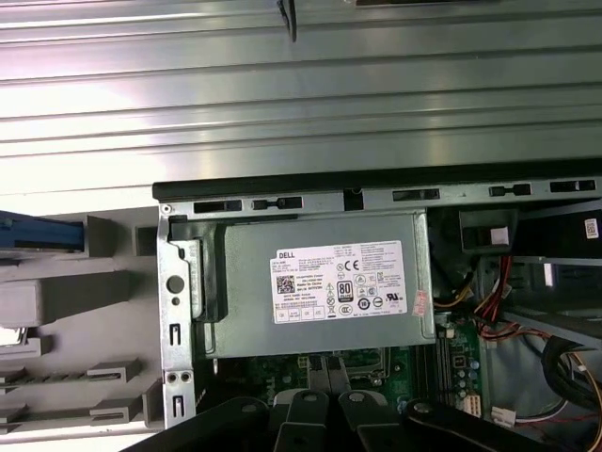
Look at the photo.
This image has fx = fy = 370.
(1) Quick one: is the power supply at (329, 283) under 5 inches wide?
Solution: Yes
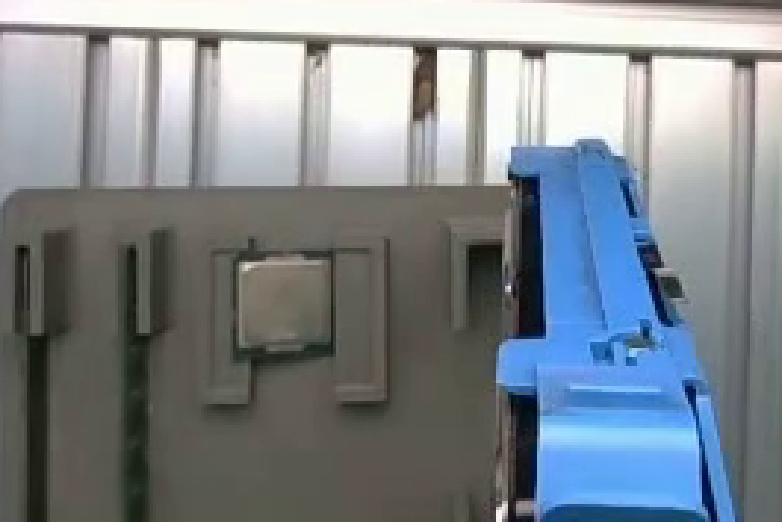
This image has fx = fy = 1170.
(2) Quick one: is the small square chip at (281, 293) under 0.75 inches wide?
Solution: No
